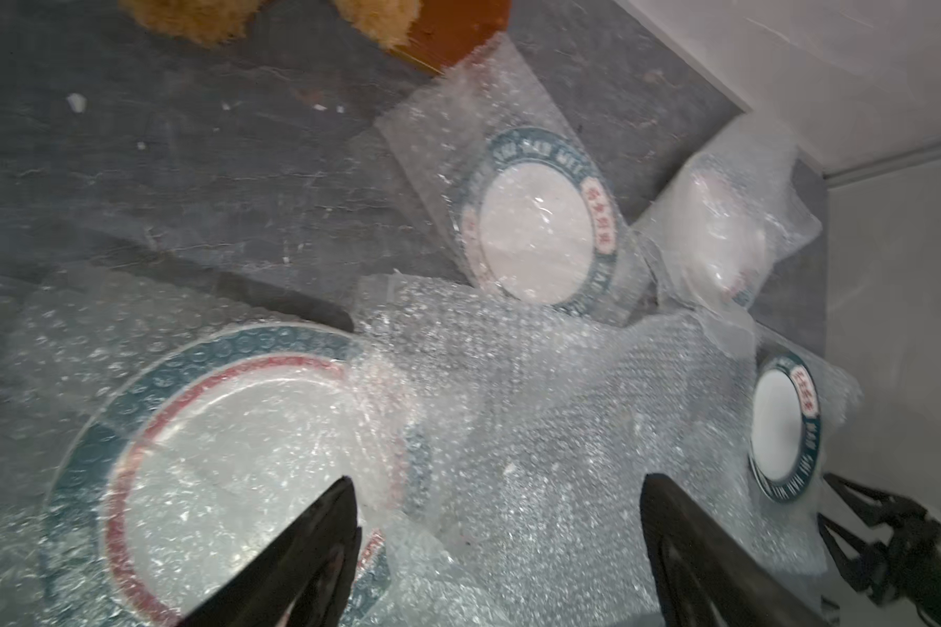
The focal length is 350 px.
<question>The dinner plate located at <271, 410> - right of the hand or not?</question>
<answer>nope</answer>
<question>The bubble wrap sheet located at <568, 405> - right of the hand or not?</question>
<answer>yep</answer>
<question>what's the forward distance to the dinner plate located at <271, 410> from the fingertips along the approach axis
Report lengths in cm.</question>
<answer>12.1 cm</answer>
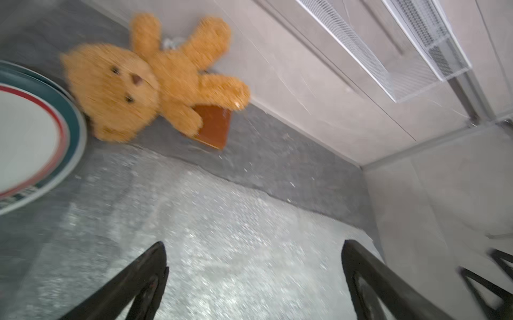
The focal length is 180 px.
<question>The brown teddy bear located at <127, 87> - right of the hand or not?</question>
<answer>nope</answer>
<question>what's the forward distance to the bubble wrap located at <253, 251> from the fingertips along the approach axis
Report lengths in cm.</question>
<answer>18.9 cm</answer>
